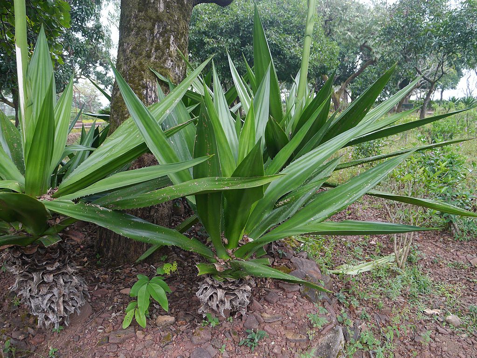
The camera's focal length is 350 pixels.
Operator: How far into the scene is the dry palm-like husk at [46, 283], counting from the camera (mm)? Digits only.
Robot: 1680
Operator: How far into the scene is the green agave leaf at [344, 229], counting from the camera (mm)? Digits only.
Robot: 1535
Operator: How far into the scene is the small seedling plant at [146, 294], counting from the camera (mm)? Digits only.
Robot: 1715
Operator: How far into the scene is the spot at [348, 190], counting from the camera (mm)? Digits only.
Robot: 1592
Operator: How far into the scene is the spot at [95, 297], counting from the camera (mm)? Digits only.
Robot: 2063
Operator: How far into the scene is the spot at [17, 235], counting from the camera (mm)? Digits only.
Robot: 1491
